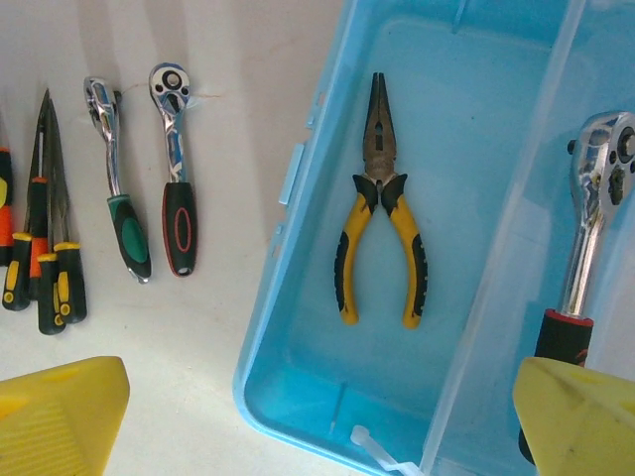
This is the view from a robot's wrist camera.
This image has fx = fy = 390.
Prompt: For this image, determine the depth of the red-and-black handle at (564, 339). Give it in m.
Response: 0.158 m

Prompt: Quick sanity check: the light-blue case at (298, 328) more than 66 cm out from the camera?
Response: No

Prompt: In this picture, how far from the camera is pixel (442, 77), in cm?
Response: 24.8 cm

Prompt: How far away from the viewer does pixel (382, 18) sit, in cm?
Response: 25.2 cm

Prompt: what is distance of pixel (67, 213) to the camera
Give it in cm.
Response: 30.2 cm

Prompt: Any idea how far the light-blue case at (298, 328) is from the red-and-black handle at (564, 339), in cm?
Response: 15.9 cm

